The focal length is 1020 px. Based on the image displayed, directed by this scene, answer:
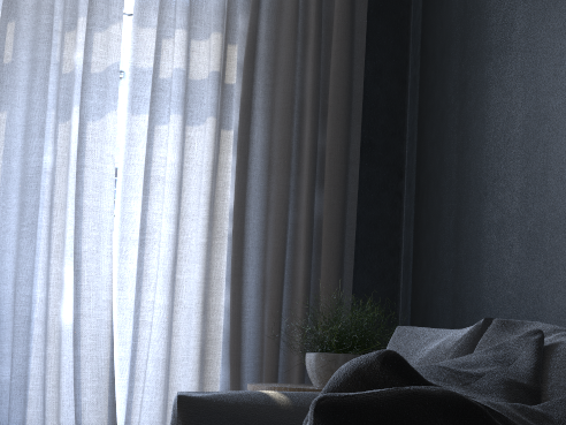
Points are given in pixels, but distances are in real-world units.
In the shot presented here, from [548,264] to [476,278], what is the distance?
0.65 m

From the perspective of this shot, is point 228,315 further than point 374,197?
No

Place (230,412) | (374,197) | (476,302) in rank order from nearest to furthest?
(230,412) → (476,302) → (374,197)

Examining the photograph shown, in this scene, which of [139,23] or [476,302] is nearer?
[476,302]

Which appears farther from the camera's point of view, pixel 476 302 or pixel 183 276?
pixel 183 276

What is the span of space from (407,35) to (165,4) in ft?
3.48

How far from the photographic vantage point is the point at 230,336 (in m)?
3.99

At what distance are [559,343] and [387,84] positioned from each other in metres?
2.96

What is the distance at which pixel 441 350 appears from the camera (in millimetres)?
2163

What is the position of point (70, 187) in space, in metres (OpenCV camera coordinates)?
(-0.81, -0.10, 4.04)

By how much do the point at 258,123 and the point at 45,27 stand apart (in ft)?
2.92

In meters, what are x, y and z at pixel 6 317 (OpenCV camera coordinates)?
(-1.02, 0.39, 3.95)

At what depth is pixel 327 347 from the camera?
328 centimetres

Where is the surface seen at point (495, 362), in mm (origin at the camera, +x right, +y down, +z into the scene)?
(316, 223, 1496)

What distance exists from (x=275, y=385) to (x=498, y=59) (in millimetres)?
1260

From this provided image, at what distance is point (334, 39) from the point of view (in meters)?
4.19

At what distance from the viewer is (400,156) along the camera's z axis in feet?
14.3

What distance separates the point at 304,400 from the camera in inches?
113

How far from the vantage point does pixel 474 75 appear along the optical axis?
334 centimetres

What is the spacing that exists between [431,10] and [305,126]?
2.26 feet

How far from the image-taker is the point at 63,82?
403cm

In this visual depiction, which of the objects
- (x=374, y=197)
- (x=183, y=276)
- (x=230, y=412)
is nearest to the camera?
(x=230, y=412)

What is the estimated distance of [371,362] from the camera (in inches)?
47.2
